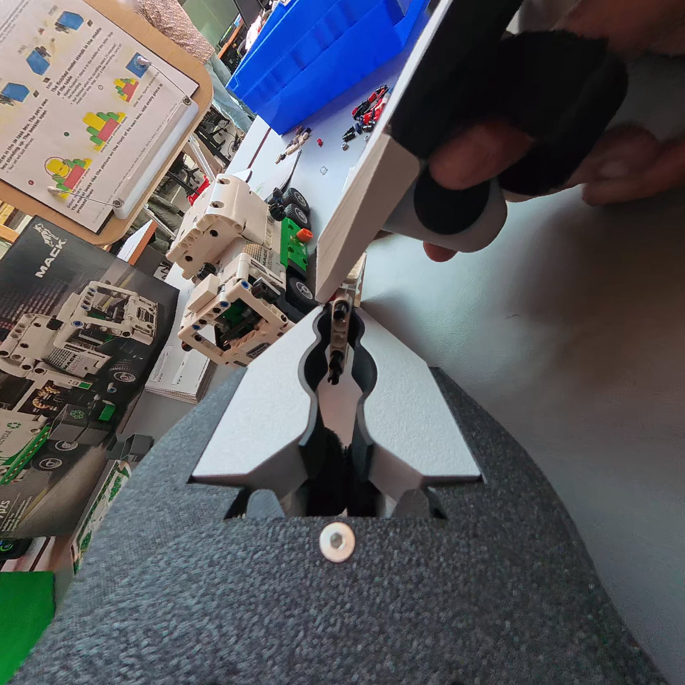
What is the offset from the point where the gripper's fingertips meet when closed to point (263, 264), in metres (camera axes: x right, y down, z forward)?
(-0.056, -0.040, 0.050)

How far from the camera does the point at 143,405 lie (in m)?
0.395

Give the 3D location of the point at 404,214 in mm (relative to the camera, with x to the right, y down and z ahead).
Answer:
(22, -45, 102)

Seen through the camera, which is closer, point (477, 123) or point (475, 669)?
point (475, 669)

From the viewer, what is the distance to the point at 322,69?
0.389m

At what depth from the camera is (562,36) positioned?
69 millimetres

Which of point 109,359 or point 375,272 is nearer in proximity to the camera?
point 375,272

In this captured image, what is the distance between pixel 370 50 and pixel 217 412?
0.470 metres

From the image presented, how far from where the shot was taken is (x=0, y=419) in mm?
322

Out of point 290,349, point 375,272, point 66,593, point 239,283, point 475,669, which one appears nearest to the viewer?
point 475,669

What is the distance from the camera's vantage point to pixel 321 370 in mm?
114

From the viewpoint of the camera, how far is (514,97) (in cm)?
7.6

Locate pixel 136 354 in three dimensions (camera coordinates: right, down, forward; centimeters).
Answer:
(-29.9, 1.7, 41.7)

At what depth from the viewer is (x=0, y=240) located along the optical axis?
4627 millimetres

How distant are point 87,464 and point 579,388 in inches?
20.49

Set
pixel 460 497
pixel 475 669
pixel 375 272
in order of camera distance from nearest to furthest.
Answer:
1. pixel 475 669
2. pixel 460 497
3. pixel 375 272

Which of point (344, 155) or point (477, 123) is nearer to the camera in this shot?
point (477, 123)

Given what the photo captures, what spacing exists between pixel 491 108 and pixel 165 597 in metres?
0.127

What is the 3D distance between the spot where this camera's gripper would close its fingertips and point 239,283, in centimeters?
6.8

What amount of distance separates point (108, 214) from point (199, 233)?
35.7cm

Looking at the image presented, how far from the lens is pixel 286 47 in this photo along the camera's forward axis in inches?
14.74

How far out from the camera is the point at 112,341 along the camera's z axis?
0.397 m

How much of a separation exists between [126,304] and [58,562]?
333 millimetres

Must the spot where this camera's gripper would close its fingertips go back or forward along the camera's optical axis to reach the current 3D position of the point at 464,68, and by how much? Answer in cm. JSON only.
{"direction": "back", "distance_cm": 8.2}

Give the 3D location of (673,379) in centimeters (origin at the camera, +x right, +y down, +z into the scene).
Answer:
(11.1, 1.2, 9.6)

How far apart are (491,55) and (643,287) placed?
101 millimetres

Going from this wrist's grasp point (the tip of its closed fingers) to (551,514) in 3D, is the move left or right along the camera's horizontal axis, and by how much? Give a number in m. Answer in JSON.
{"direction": "right", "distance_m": 0.042}
